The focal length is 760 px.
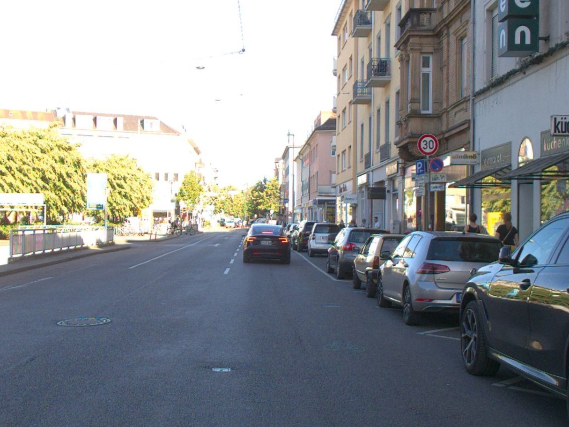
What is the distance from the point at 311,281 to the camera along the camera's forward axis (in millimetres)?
19631

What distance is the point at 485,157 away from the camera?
2315cm

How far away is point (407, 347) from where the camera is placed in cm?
945

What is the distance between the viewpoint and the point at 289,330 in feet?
35.1

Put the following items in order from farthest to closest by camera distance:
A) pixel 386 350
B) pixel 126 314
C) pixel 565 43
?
pixel 565 43, pixel 126 314, pixel 386 350

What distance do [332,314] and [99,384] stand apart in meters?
6.30

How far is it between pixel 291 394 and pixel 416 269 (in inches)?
224

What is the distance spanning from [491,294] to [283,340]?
2995 millimetres

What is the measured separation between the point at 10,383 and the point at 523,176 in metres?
15.9

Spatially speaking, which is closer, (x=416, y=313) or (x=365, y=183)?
(x=416, y=313)

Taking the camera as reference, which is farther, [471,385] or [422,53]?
[422,53]

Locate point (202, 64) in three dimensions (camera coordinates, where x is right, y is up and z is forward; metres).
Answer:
(-3.72, 6.44, 34.24)

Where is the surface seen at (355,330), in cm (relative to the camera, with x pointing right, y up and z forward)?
(100, -157, 1070)

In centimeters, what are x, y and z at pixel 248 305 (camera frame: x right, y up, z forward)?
(-65, -156, 1346)

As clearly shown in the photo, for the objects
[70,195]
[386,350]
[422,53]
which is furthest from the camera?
[70,195]

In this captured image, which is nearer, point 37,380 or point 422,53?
point 37,380

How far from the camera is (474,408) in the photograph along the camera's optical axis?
6435mm

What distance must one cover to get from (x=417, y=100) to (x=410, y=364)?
21.5 m

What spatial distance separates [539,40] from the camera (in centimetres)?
1796

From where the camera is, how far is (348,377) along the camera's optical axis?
752 centimetres

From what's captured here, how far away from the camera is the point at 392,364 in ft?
27.1

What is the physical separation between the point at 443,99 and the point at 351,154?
28.5 meters

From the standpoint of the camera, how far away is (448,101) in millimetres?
27365
